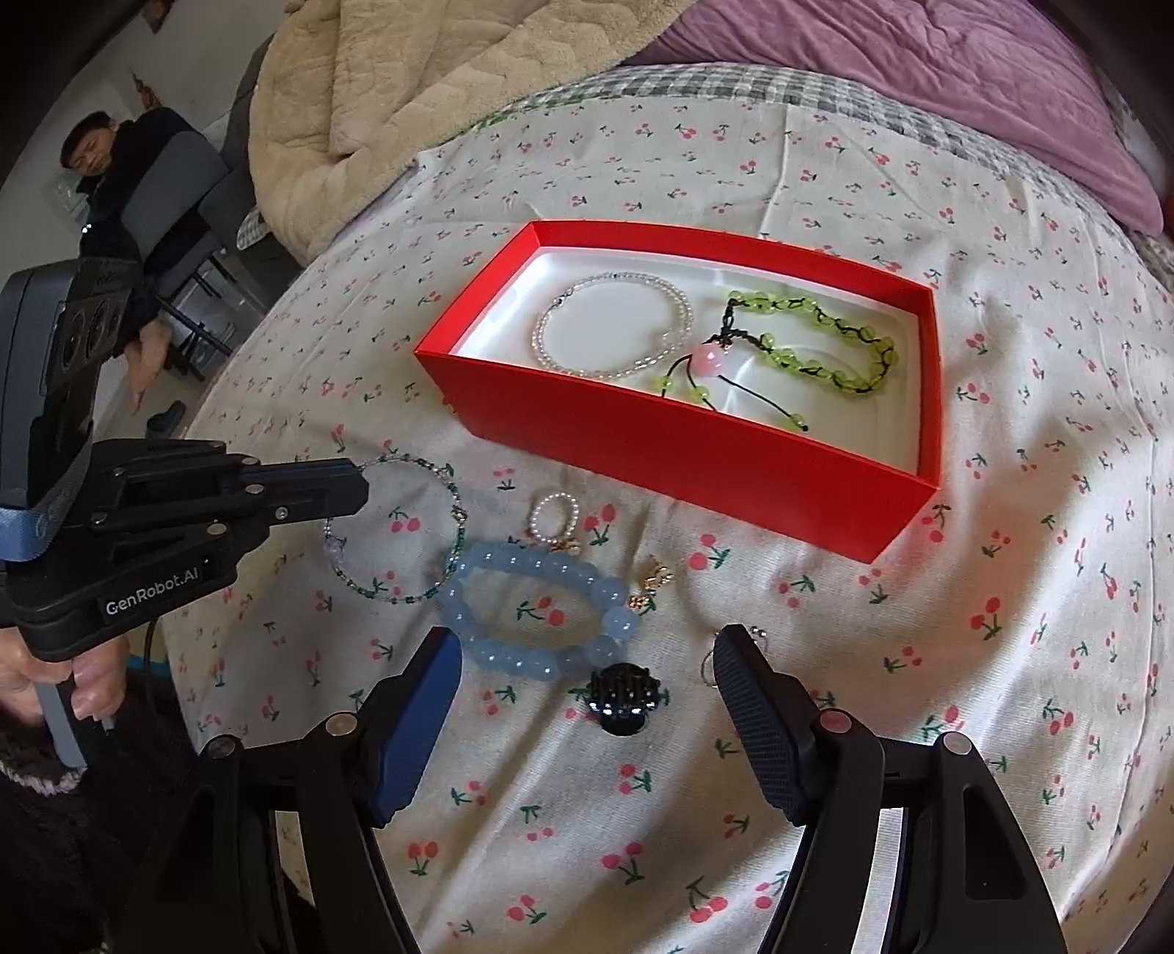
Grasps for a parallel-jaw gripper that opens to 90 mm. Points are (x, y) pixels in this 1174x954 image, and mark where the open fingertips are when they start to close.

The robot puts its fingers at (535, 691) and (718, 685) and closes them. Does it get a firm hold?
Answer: Yes

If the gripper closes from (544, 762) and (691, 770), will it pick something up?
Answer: No

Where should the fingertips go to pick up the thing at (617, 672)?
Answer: [[542, 715], [707, 661]]

